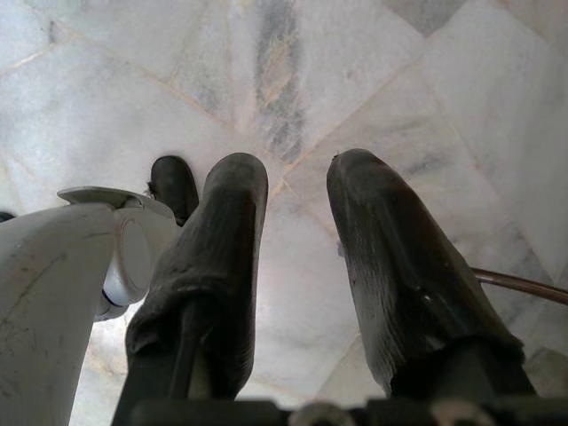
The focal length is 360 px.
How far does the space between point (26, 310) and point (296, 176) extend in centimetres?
51.0

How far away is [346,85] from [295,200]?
0.716ft

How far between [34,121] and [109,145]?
0.378 feet

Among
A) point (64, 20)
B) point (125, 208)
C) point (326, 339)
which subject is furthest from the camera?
point (326, 339)

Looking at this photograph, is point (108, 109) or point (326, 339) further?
point (326, 339)

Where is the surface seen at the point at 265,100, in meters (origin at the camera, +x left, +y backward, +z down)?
(0.029, -0.606, -0.180)

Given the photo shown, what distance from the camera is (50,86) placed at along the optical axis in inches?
21.87

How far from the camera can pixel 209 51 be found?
0.580 meters

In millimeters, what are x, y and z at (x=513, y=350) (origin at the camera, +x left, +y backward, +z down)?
(-45, -70, 28)

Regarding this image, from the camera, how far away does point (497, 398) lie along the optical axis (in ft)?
0.200

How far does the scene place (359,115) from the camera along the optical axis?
638 mm

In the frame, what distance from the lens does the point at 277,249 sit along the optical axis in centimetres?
64.6

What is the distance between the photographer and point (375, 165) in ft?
0.279

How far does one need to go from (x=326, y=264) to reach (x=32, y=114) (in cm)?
54.3

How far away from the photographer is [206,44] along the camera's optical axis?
57.7cm

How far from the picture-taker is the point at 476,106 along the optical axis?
2.227ft

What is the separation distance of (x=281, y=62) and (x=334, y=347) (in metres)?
0.535

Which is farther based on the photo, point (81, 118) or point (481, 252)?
point (481, 252)

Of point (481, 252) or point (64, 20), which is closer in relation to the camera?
point (64, 20)

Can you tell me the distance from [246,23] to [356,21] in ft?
0.617

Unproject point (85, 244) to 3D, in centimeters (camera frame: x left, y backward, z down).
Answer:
(11.5, -20.9, 2.2)

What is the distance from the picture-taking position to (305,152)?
63.0 cm

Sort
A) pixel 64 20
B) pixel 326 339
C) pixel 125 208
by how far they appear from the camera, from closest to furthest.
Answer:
pixel 125 208 → pixel 64 20 → pixel 326 339
